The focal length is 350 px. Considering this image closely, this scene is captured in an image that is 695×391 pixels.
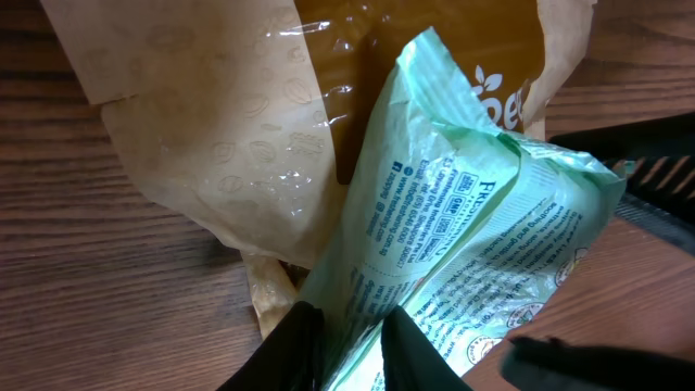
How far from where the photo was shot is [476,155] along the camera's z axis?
0.068 meters

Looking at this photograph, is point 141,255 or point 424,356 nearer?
point 424,356

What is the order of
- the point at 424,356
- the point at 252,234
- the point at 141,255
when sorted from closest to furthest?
the point at 424,356, the point at 252,234, the point at 141,255

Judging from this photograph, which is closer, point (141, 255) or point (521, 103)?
point (521, 103)

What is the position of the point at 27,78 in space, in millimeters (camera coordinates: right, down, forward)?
(-80, -29, 87)

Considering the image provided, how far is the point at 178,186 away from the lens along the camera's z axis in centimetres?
7.3

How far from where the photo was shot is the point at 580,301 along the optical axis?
0.243 metres

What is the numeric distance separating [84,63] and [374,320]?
7.8cm

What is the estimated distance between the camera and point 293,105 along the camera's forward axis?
7.1 centimetres

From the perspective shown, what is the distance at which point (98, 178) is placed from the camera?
0.105 m

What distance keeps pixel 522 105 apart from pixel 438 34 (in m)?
0.035

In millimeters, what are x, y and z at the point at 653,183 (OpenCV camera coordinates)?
(97, -4, 112)

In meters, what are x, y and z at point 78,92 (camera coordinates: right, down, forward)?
(-0.071, -0.027, 0.092)

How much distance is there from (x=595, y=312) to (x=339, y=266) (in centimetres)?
26.4

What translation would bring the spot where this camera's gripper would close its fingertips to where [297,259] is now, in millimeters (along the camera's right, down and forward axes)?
(-13, -16, 3)

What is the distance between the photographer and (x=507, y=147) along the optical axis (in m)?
0.072

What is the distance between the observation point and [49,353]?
0.434ft

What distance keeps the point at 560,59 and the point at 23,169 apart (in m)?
0.158

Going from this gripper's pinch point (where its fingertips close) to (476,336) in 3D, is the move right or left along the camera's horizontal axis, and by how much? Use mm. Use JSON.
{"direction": "right", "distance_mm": 39}

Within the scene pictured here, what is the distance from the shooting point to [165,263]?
0.127m

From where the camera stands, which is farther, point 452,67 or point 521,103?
point 521,103

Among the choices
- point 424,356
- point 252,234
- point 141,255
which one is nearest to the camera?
point 424,356

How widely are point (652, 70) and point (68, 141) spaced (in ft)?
0.717

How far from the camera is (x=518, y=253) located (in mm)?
86

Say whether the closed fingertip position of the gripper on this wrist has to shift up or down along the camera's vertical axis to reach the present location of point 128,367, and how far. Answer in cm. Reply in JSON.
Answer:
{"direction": "down", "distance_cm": 3.9}

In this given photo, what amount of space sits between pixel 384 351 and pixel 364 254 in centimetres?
2.7

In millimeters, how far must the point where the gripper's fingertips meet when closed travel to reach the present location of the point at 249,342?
87
